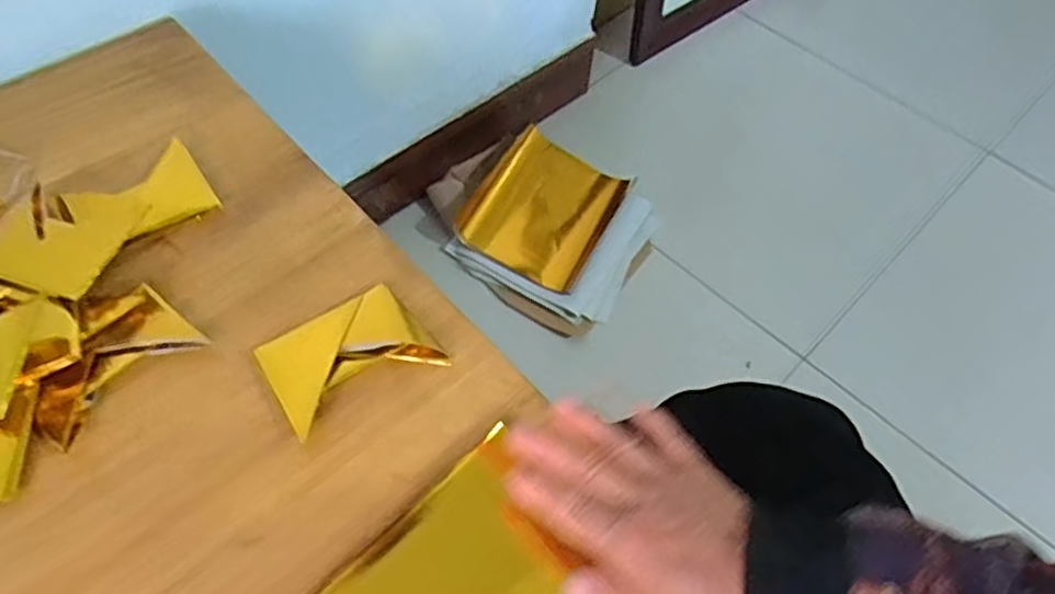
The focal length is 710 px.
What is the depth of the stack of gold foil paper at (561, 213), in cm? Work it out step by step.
Edge pixels: (427, 189), (614, 305)
Real size: about 33.4 cm
Apparent size = sqrt((614 - 427)^2 + (305 - 189)^2) = 220 px
Depth = focal length * real size / apparent size = 710 * 33.4 / 220 = 107.8 cm
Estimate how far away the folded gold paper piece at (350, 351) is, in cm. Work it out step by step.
Edge pixels: (275, 398), (418, 324)
Real size: about 10.2 cm
Apparent size = sqrt((418 - 275)^2 + (398 - 324)^2) = 161 px
Depth = focal length * real size / apparent size = 710 * 10.2 / 161 = 45.0 cm
